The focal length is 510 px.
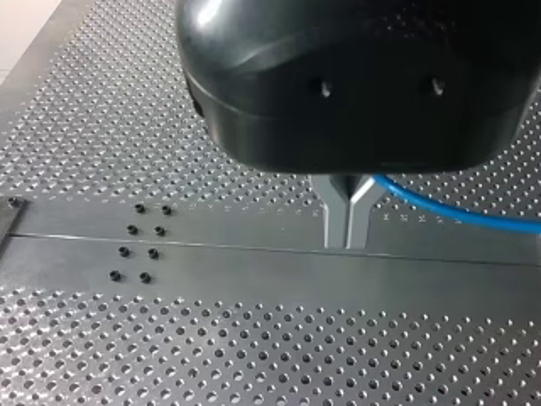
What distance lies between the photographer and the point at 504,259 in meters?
0.523

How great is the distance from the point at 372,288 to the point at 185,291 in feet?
0.614

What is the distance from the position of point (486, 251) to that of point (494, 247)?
1.1 cm

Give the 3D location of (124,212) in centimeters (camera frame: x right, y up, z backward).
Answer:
(-16.3, -1.1, -58.8)

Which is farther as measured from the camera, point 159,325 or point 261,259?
point 261,259

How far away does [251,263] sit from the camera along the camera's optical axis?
53.3cm

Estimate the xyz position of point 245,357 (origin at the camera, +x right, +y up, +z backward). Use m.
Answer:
(-0.022, -0.141, -0.465)

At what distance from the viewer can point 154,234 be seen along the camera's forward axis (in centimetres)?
56.5

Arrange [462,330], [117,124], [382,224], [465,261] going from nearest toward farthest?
[462,330] → [465,261] → [382,224] → [117,124]

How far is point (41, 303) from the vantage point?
0.516 meters

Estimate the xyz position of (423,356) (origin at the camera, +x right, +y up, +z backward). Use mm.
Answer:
(140, -140, -458)

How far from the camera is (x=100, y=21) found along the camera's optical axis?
860 mm

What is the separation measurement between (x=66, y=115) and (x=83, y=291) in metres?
0.287

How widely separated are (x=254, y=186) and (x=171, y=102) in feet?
0.651

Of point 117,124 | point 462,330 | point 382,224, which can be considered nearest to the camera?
point 462,330

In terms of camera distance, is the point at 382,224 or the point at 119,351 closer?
the point at 119,351

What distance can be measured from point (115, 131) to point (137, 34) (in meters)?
0.228

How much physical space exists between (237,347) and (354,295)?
0.125 meters

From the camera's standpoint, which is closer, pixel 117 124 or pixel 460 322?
pixel 460 322

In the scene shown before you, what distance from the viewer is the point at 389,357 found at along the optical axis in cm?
45.8

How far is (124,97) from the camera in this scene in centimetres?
72.7

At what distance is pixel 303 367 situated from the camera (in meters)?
0.456

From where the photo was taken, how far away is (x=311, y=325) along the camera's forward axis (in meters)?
0.483
